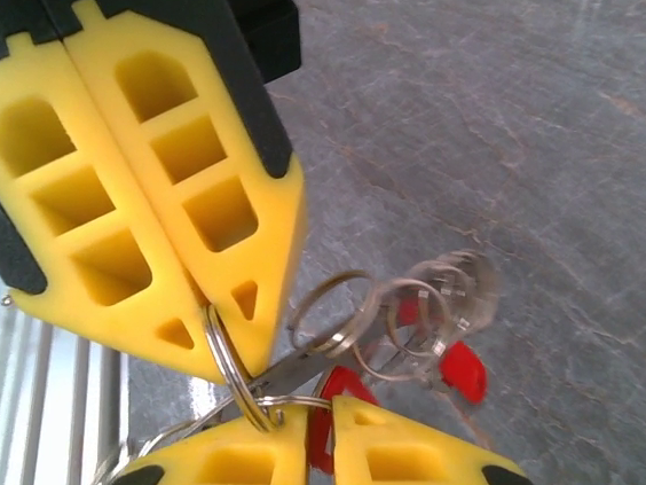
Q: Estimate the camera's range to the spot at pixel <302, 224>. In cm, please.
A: 8.1 cm.
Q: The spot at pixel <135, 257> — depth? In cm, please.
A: 7.9 cm.
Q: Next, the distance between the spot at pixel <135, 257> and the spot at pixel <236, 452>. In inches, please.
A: 1.5 in.
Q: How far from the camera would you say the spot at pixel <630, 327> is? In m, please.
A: 0.241 m.
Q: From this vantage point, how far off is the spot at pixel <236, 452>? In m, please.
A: 0.071 m.
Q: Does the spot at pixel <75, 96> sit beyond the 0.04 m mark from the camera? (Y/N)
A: Y.
